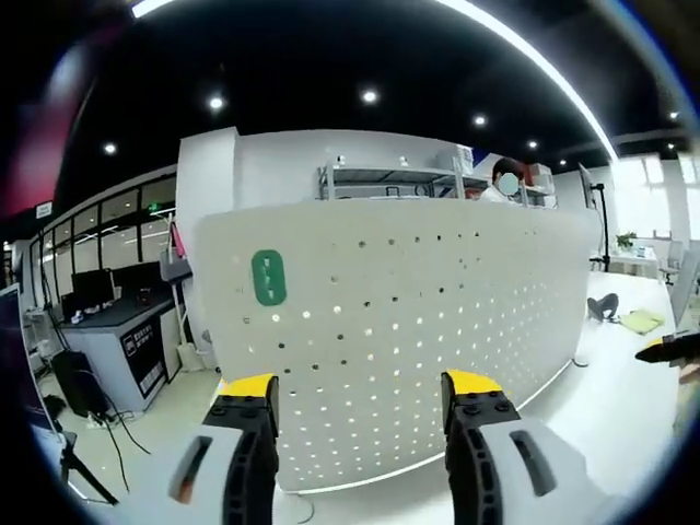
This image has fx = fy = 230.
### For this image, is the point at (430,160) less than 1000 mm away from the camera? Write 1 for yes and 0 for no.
0

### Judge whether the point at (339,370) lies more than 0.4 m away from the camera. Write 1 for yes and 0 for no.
0

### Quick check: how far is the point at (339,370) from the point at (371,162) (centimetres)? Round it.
289 cm

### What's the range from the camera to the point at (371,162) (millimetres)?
2703 mm

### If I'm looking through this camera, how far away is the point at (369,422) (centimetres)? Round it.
21 cm

